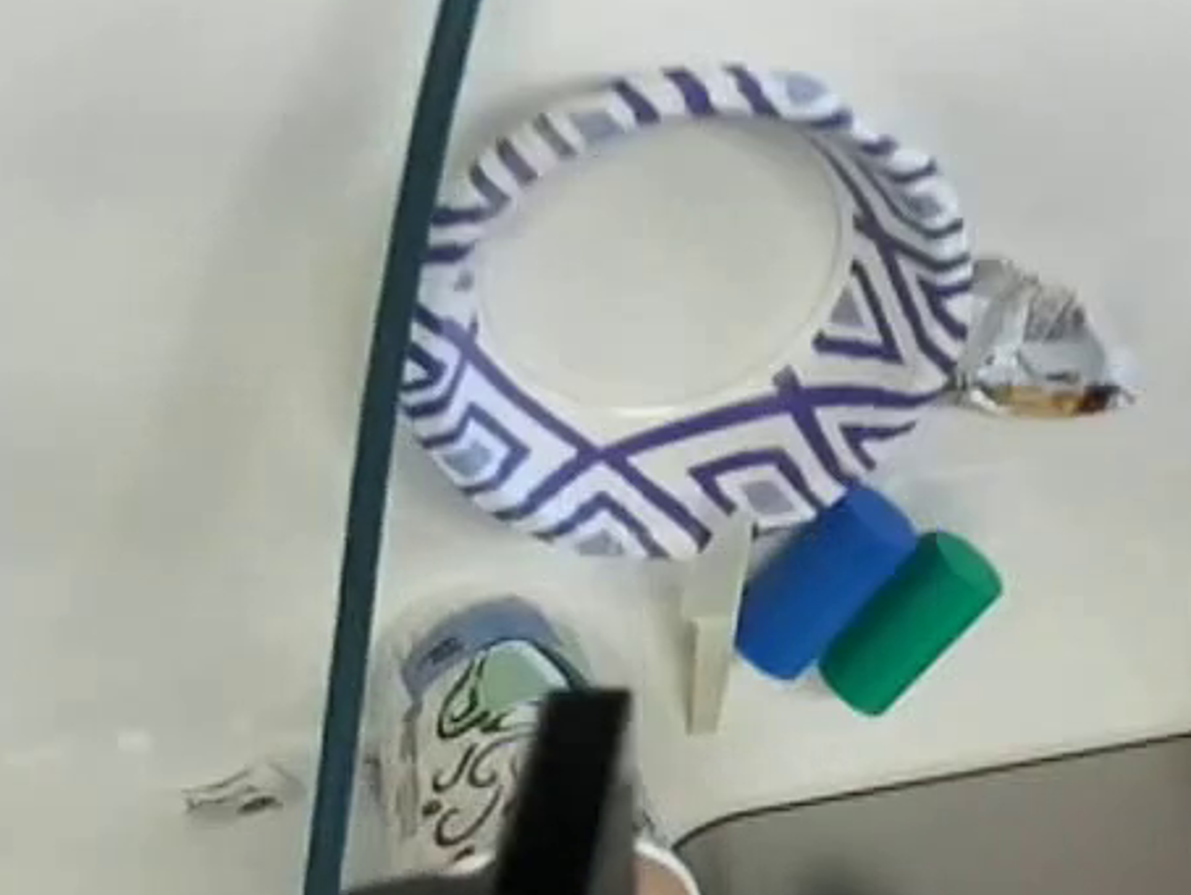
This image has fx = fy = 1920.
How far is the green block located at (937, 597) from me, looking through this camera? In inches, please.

23.8 inches

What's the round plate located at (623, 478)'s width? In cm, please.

14.4 centimeters

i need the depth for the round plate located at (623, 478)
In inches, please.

21.1 inches

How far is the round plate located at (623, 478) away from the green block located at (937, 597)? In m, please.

0.122 meters

